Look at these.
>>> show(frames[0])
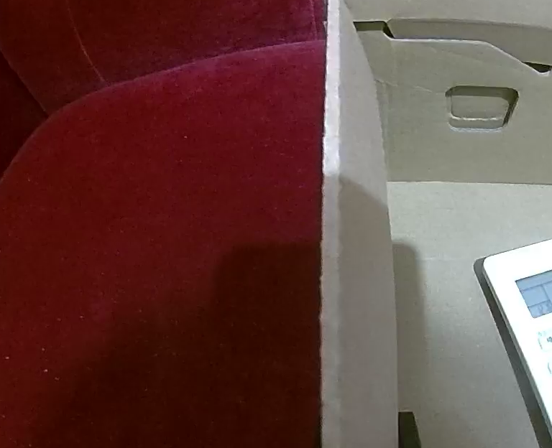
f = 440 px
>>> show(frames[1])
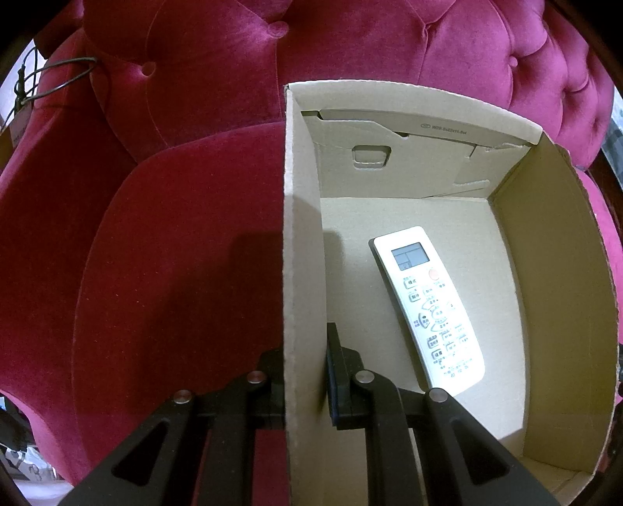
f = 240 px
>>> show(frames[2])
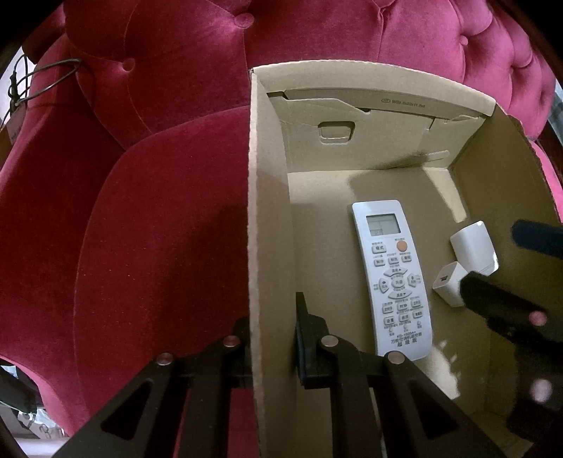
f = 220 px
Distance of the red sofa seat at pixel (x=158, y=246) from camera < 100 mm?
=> no
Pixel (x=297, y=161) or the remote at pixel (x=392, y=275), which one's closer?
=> the remote at pixel (x=392, y=275)
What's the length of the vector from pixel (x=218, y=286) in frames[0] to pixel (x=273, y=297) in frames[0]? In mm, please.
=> 29 mm
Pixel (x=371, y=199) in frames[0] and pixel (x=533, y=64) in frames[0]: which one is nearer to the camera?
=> pixel (x=371, y=199) in frames[0]
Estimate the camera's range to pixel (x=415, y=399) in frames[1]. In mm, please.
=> 69 mm
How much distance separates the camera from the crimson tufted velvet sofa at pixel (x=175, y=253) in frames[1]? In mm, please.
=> 207 mm
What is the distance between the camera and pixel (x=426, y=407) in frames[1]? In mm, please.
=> 62 mm
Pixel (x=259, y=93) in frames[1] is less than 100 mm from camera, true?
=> no
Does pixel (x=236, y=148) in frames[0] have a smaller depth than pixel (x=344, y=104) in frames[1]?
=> no
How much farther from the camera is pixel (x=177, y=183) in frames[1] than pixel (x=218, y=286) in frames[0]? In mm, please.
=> 42 mm
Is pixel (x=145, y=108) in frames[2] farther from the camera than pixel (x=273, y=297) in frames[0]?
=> yes
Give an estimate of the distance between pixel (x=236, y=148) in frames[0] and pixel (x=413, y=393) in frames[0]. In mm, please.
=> 169 mm
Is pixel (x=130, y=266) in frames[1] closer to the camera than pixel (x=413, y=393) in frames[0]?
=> no
